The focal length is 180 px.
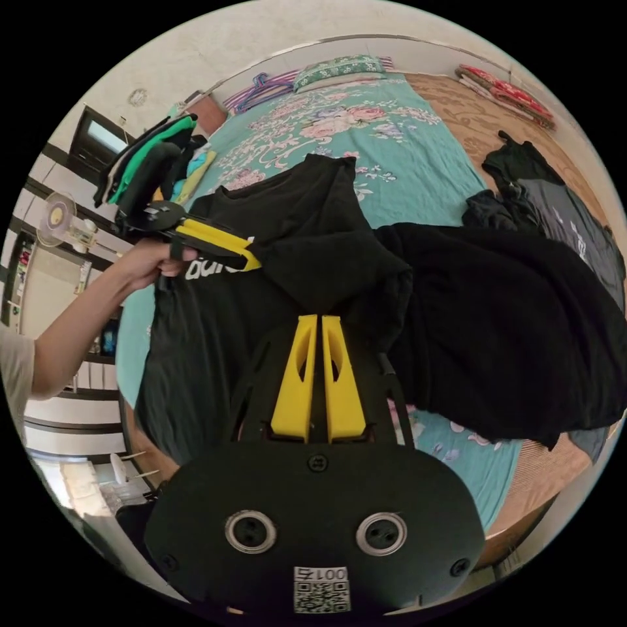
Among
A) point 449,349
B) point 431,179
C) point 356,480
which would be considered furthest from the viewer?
point 431,179

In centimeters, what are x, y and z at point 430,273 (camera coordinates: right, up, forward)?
(10.9, 4.2, 15.1)

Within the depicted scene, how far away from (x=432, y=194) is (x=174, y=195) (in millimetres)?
799

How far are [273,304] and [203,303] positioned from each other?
0.552 feet

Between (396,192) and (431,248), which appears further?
(396,192)

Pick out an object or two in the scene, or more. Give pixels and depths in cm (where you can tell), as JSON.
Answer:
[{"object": "black letter short sleeve", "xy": [261, 313], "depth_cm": 26.6}, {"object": "floral bed cover", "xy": [405, 150]}]

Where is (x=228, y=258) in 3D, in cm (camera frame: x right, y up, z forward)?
(-9.4, 6.4, 17.8)

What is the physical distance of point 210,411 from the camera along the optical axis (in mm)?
256

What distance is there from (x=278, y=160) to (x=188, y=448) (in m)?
0.699

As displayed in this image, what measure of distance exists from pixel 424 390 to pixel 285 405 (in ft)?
0.420

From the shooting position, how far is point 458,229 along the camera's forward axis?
0.576ft

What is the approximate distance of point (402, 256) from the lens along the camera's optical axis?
16.2 cm

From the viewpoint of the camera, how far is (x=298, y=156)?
34.6cm

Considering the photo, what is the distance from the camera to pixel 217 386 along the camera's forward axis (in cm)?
26.3

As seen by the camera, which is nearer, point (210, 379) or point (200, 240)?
point (200, 240)

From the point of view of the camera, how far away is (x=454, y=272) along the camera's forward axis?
5.55 inches

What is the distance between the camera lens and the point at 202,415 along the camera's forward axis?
26.0 cm

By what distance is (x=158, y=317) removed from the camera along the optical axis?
15.40 inches
